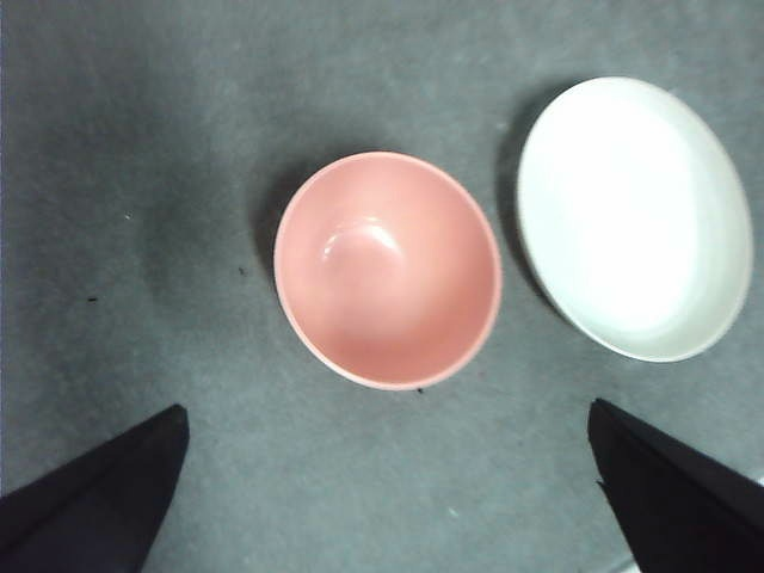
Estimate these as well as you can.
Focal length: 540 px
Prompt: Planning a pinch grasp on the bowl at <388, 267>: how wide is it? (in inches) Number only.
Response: 4.8

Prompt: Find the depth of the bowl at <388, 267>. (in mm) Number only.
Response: 327

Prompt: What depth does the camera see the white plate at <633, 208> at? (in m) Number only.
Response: 0.402

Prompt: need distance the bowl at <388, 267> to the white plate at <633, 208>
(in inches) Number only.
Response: 7.9

